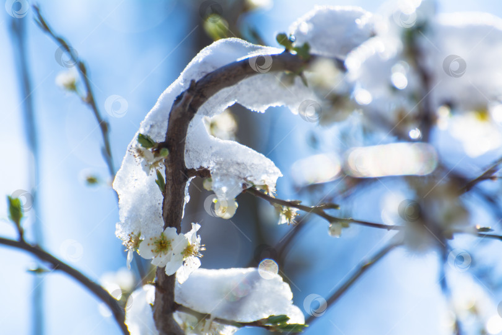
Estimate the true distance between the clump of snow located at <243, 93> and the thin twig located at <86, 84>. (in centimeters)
My estimate is 9.4 cm.
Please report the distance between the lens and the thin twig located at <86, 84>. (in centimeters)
22.5 cm from the camera.
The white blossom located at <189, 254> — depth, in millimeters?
About 171 mm.
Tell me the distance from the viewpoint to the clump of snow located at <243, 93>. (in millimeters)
I'd say 169 mm.
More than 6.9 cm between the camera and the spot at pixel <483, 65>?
Yes.
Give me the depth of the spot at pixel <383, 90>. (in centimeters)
Around 14.0 cm.
